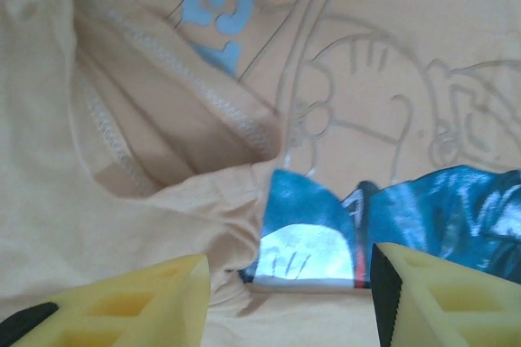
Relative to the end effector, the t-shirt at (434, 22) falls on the right.
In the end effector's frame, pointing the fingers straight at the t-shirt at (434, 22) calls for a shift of 2.7 inches right and 1.8 inches up.
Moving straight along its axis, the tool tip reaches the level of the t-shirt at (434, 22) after 4.3 inches.
